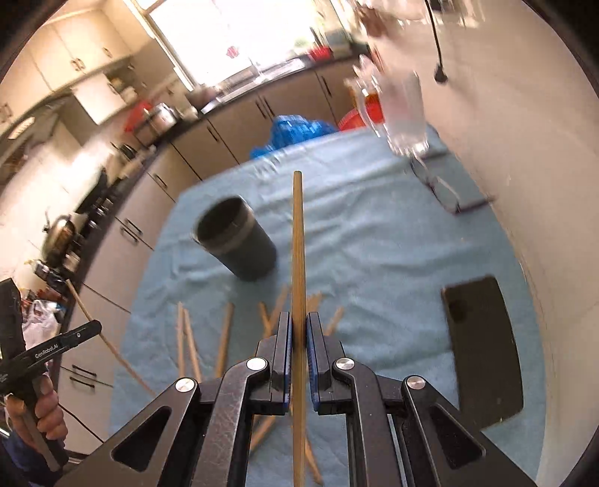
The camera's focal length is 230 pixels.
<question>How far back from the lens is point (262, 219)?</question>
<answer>40.3 cm</answer>
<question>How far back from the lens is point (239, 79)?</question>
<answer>139.4 cm</answer>
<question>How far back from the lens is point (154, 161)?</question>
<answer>116.9 cm</answer>
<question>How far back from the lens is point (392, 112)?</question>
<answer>31.1 cm</answer>
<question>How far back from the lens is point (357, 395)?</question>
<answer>6.3 cm</answer>
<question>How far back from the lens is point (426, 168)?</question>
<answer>31.9 cm</answer>
